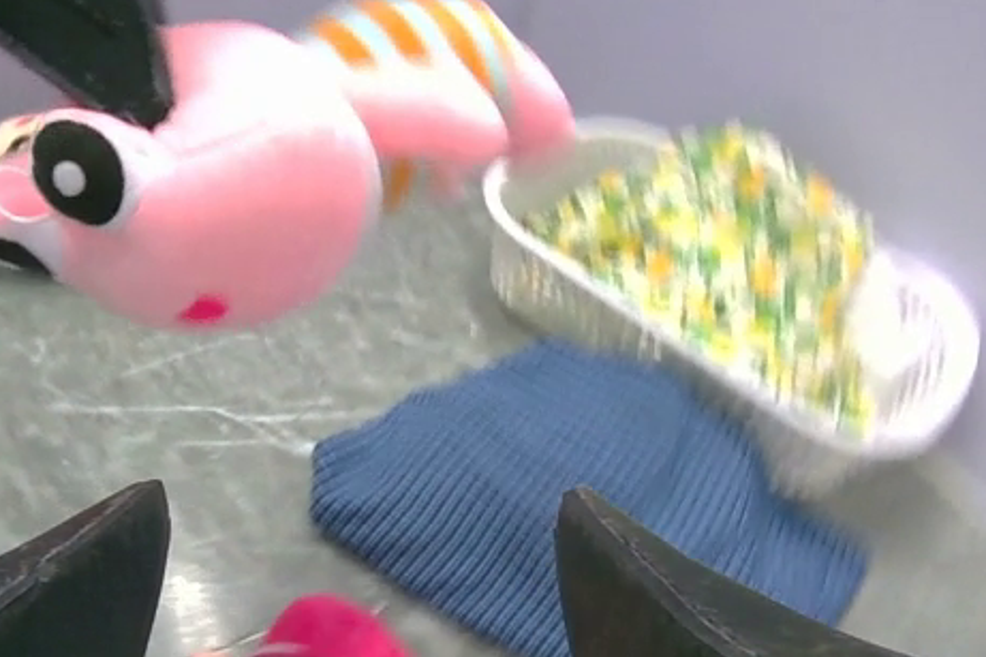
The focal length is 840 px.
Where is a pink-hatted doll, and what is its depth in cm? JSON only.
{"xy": [221, 217], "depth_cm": 23.5}
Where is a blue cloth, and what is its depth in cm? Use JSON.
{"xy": [443, 491], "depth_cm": 49.0}
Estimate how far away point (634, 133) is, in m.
0.73
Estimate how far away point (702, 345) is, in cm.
56.0
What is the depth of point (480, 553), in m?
0.48
